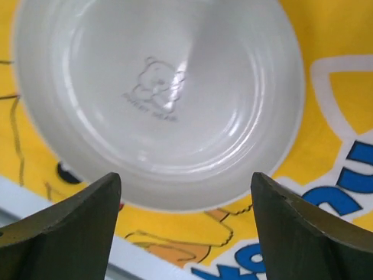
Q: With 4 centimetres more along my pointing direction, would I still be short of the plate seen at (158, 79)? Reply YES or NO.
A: YES
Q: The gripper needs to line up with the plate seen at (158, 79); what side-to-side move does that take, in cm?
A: 2.0 centimetres to the left
